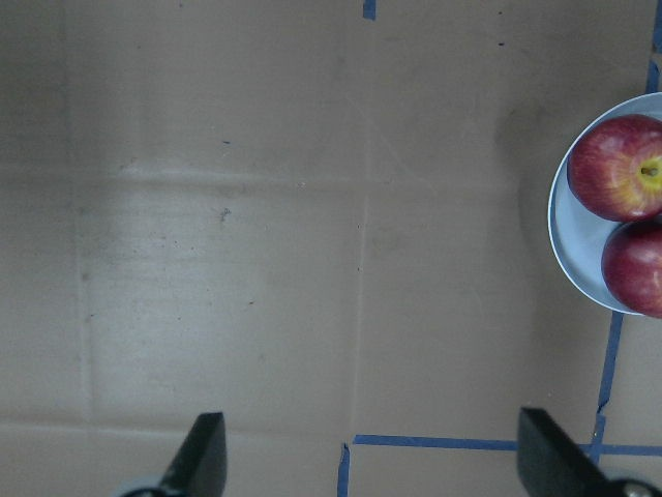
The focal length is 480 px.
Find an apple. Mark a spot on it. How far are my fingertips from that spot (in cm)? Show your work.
Where the fingertips would meet: pixel (369, 425), depth ≈ 16.0 cm
Apple: pixel (614, 161), depth ≈ 33.7 cm
Forward = object depth − fingertip depth = 33.7 − 16.0 = 17.7 cm
Right of the fingertips ≈ 18.6 cm
Down from the fingertips ≈ -12.0 cm
Straight-line distance = √(forward² + right² + down²) = √(17.7² + 18.6² + (-12.0)²) = 28.3 cm
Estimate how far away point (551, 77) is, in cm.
39.1
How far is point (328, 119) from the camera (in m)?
0.398
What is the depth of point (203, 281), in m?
0.423
